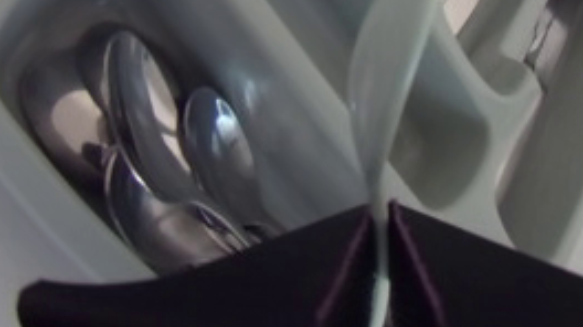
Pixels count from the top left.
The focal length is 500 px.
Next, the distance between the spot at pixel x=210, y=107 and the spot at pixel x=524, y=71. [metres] 0.122 m.
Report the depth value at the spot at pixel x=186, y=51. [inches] 5.2 in.
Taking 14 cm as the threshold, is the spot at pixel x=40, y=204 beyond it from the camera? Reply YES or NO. NO.
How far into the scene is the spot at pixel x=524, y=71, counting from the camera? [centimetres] 17.9 cm.
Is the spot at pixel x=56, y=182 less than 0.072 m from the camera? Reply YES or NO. NO.
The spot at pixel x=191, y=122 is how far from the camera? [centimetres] 13.1 cm.
